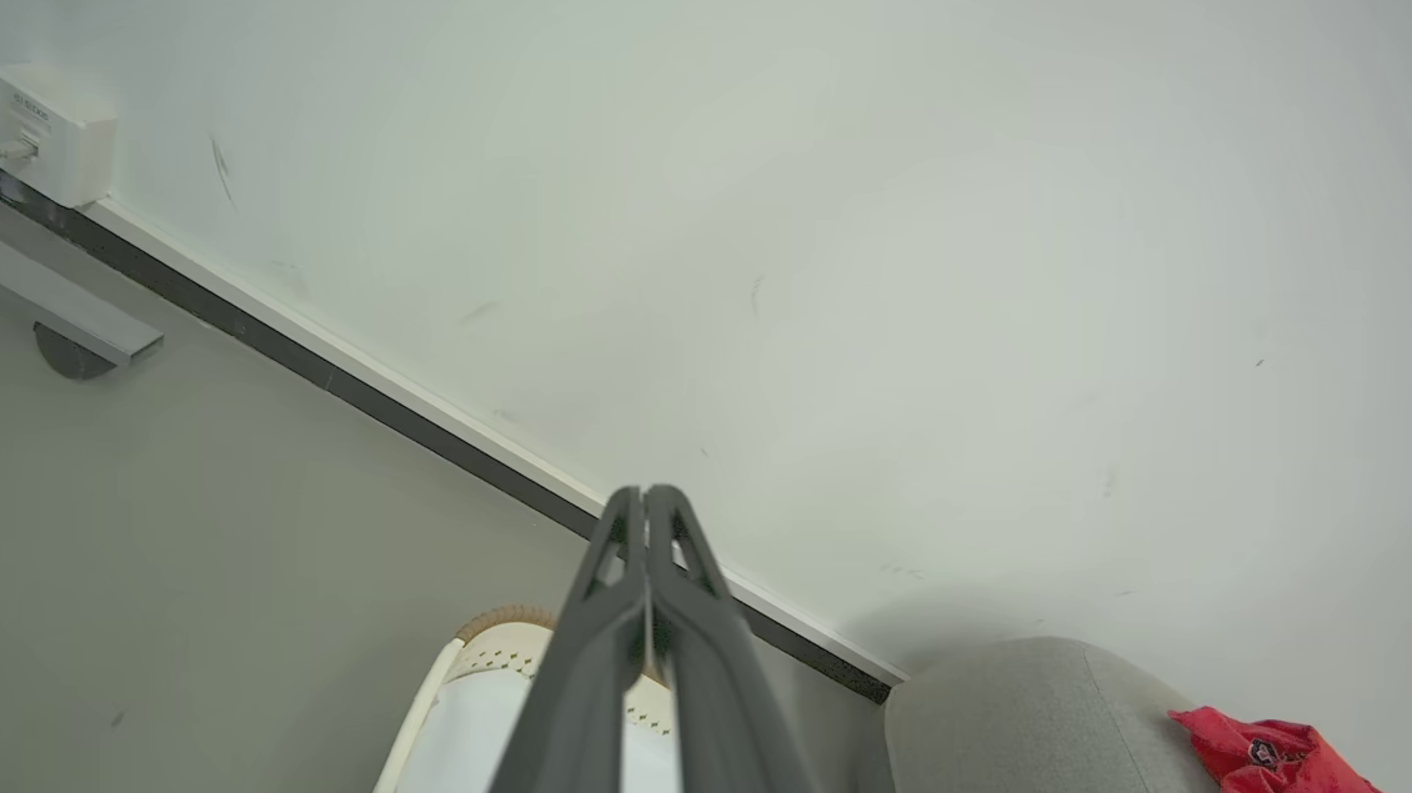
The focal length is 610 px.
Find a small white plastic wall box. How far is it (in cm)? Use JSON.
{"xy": [50, 137], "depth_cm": 50.2}
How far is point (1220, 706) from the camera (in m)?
0.783
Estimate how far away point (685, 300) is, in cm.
56.4
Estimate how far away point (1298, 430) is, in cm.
55.2
